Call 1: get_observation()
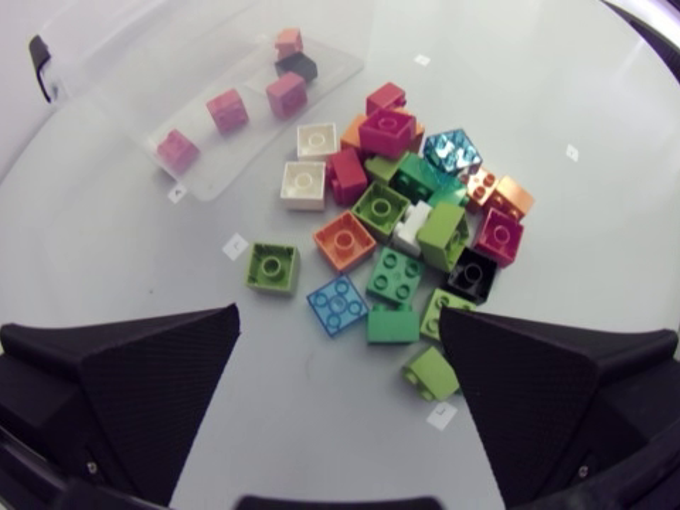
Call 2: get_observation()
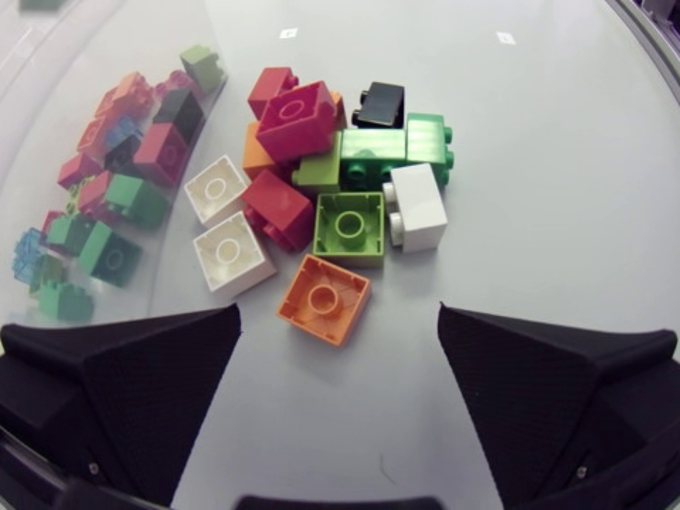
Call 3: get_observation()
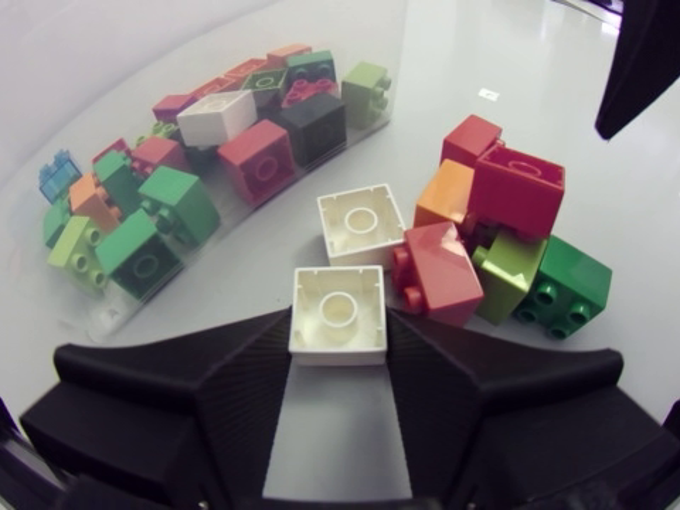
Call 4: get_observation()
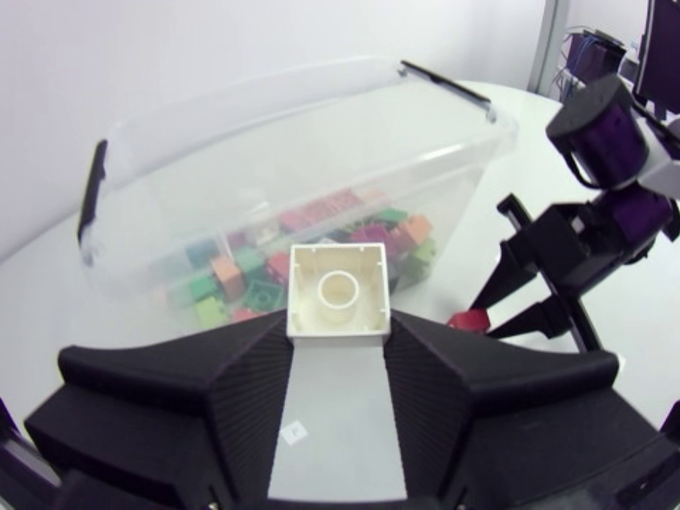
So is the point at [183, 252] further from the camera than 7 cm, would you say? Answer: Yep
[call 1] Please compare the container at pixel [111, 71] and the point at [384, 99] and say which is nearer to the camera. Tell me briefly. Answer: Going with the container at pixel [111, 71].
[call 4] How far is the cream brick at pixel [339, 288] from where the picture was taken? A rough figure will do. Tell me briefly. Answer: The depth is 10 cm.
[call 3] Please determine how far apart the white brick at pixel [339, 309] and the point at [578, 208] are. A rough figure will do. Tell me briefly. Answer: approx 15 cm
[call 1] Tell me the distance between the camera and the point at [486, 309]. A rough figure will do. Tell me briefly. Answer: Around 22 cm.
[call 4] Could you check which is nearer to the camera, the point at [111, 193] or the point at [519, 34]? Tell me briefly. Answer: The point at [111, 193] is in front.
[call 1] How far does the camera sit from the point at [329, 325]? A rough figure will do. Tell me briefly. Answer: 20 cm, roughly.
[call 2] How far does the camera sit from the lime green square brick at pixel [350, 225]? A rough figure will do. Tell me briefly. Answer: Roughly 15 cm.
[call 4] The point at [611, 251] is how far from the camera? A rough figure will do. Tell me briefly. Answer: 15 cm.
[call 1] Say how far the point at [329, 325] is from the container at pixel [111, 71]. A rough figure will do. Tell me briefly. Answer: I get 19 cm.
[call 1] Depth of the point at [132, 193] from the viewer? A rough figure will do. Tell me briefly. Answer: About 27 cm from the camera.
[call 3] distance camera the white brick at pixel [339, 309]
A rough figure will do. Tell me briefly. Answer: It's about 11 cm away.
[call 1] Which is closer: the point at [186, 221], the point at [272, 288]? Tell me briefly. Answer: The point at [272, 288] sits closer.
